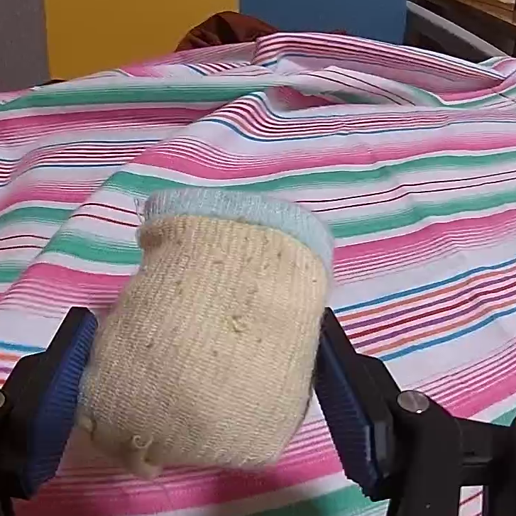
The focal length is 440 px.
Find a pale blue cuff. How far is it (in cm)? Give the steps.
Pixel: (238, 209)
Opposite edges: (153, 194), (334, 241)
Span in pixels = √((334 - 153)² + (241 - 194)²) = 187 px
Actual span ≈ 5.1 cm
Depth = focal length · actual span / span in pixels = 440 · 5.1 / 187 = 12.0 cm
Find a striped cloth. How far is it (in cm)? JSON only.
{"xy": [493, 271], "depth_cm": 19.6}
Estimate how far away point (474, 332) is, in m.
0.167
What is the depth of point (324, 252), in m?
0.110
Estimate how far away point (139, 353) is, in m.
0.091
